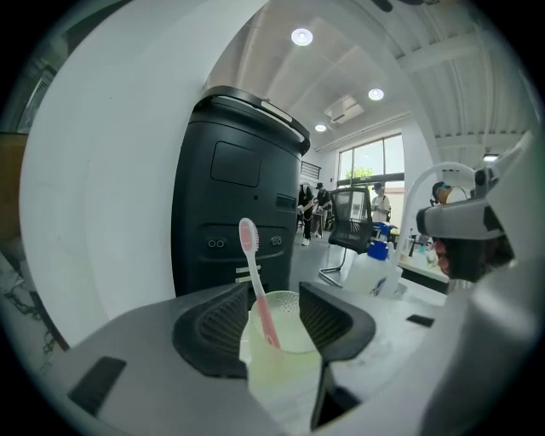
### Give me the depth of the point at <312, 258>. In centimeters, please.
211.3cm

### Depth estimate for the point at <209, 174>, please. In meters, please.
0.336m

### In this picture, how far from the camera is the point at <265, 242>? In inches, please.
18.6in

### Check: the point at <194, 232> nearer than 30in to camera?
Yes

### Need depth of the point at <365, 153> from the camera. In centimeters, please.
464.8cm

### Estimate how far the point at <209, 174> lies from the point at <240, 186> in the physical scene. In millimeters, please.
102mm

